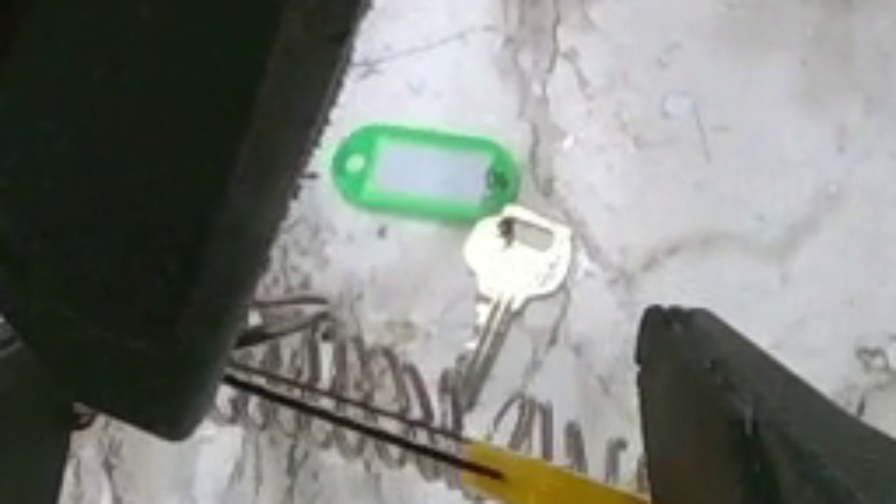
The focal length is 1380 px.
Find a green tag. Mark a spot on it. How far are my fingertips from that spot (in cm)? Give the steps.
Where the fingertips would meet: pixel (352, 340), depth ≈ 14.9 cm
Green tag: pixel (393, 169), depth ≈ 35.2 cm
Ahead = object depth − fingertip depth = 35.2 − 14.9 = 20.3 cm
Right of the fingertips ≈ 0.1 cm
Down from the fingertips ≈ -1.8 cm
Distance = √(ahead² + right² + down²) = √(20.3² + 0.1² + (-1.8)²) = 20.4 cm
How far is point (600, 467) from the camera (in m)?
0.319
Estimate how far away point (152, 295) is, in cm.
10.5
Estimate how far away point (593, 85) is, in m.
0.350
